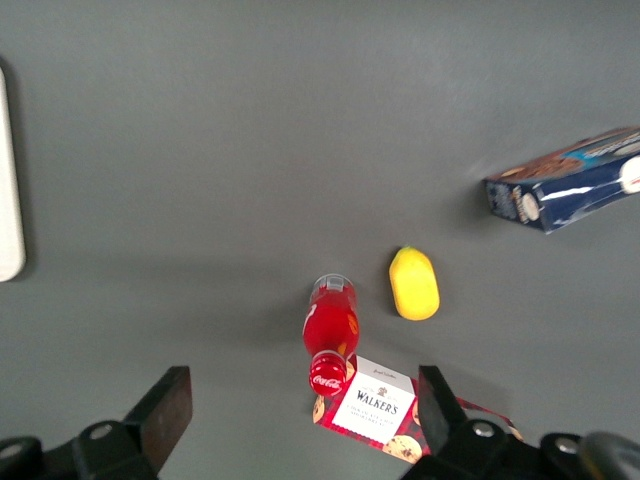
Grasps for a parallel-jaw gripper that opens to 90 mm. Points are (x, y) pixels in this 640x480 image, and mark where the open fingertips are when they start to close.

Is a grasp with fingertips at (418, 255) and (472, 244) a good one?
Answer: No

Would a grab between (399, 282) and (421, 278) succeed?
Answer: No

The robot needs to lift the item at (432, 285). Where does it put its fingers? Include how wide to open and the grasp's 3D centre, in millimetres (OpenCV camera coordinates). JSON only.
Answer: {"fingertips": [[381, 286], [440, 274]], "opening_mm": 67, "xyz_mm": [97, 45, 436]}

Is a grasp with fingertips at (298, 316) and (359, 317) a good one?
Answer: No

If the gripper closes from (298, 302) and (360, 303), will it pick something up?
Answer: No

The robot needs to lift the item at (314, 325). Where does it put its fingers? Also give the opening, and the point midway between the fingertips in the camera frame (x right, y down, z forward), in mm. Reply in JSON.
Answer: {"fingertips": [[298, 351], [358, 352]], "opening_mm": 49, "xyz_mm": [3, 90, 310]}

